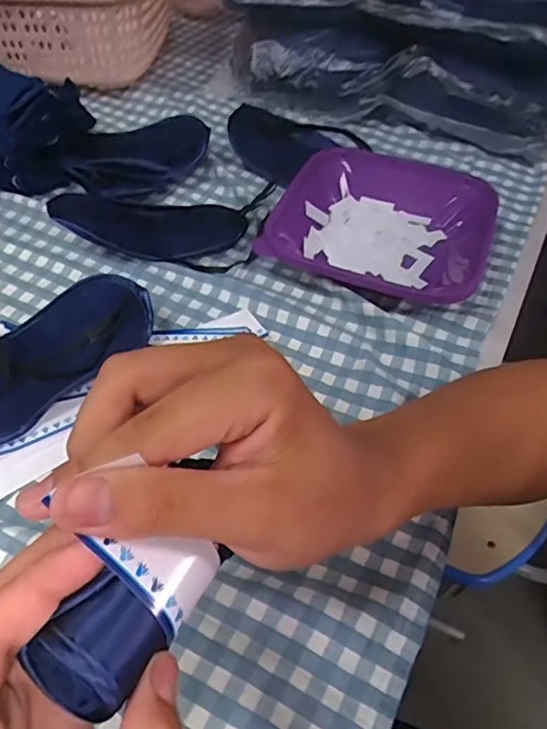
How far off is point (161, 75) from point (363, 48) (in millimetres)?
256

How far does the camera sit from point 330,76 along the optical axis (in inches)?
22.79

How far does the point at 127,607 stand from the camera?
183 millimetres

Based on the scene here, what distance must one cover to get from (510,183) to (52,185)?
0.446 meters

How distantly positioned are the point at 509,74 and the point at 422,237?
158 mm

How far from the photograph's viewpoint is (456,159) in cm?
57.7

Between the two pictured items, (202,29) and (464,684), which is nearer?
(202,29)

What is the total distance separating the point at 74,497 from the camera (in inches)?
6.90

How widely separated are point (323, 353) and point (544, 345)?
1148mm

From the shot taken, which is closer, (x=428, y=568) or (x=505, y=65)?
(x=428, y=568)

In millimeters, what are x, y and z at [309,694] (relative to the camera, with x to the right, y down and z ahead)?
(18, 169, 285)

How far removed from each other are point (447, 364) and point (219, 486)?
27.3 centimetres

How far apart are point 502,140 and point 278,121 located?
0.227m

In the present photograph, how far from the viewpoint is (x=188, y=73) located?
69.9 cm

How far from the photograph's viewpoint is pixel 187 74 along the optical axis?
0.700m

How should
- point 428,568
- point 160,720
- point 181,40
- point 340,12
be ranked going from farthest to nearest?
point 181,40, point 340,12, point 428,568, point 160,720

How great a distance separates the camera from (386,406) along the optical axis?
0.394 meters

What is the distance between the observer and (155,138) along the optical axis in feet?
1.881

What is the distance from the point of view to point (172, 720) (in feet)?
0.575

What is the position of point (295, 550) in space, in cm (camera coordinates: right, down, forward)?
(0.8, 6.9, 20.7)

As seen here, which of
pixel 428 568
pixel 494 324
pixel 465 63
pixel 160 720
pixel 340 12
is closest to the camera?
pixel 160 720

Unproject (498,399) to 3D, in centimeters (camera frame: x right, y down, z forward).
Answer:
(12.8, 2.0, 31.9)

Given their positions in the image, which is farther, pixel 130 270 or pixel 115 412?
pixel 130 270
